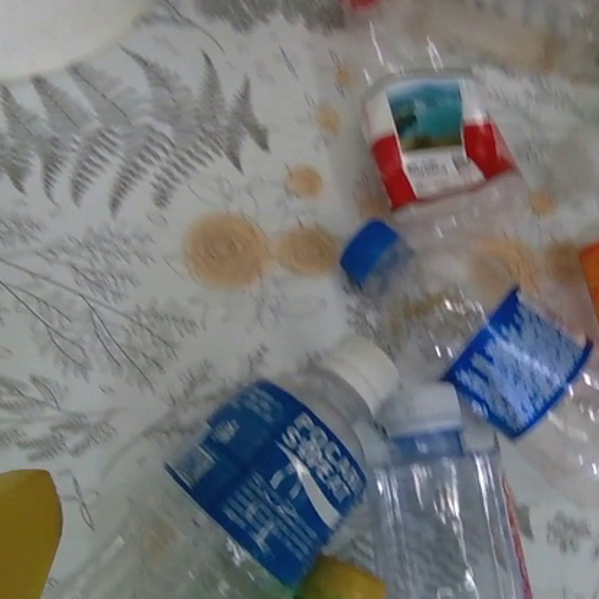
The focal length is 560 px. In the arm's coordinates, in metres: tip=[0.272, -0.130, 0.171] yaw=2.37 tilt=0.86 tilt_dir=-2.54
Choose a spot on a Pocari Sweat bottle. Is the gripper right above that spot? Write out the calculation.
Pocari Sweat bottle: pixel (227, 537)
Spot straight below the gripper: (270, 504)
Offset right in the picture ≈ -0.014 m
Offset up in the picture ≈ -0.009 m
Picture right, in the arm's axes = (cos(yaw), sin(yaw)) = (cos(2.37), sin(2.37)) = (-0.717, 0.697)
Picture up, in the arm's axes = (-sin(yaw), cos(yaw)) = (-0.697, -0.717)
Move = offset right × picture right + offset up × picture up = -0.014 × (-0.717, 0.697) + (-0.009) × (-0.697, -0.717) = (0.016, -0.003) m
Target = tip + move = (0.272, -0.130) + (0.016, -0.003) = (0.288, -0.133) m
Distance to move = √(0.016² + (-0.003)²) = 0.016 m
Lined up (within 0.02 m)? 0.016 < 0.02, so yes
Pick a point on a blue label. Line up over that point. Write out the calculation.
Blue label: pixel (518, 365)
Spot straight below the gripper: (270, 504)
Offset right in the picture ≈ 0.098 m
Offset up in the picture ≈ 0.051 m
Picture right, in the arm's axes = (cos(yaw), sin(yaw)) = (cos(2.37), sin(2.37)) = (-0.717, 0.697)
Picture up, in the arm's axes = (-sin(yaw), cos(yaw)) = (-0.697, -0.717)
Move = offset right × picture right + offset up × picture up = 0.098 × (-0.717, 0.697) + 0.051 × (-0.697, -0.717) = (-0.106, 0.032) m
Target = tip + move = (0.272, -0.130) + (-0.106, 0.032) = (0.166, -0.098) m
Distance to move = √((-0.106)² + 0.032²) = 0.111 m
Lined up to begin with (within 0.02 m)? 0.111 ≥ 0.02, so no
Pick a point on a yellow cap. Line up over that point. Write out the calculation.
Yellow cap: pixel (342, 589)
Spot straight below the gripper: (270, 504)
Offset right in the picture ≈ 0.028 m
Offset up in the picture ≈ -0.027 m
Picture right, in the arm's axes = (cos(yaw), sin(yaw)) = (cos(2.37), sin(2.37)) = (-0.717, 0.697)
Picture up, in the arm's axes = (-sin(yaw), cos(yaw)) = (-0.697, -0.717)
Move = offset right × picture right + offset up × picture up = 0.028 × (-0.717, 0.697) + (-0.027) × (-0.697, -0.717) = (-0.001, 0.039) m
Target = tip + move = (0.272, -0.130) + (-0.001, 0.039) = (0.271, -0.091) m
Distance to move = √((-0.001)² + 0.039²) = 0.039 m
Lined up to begin with (within 0.02 m)? 0.039 ≥ 0.02, so no
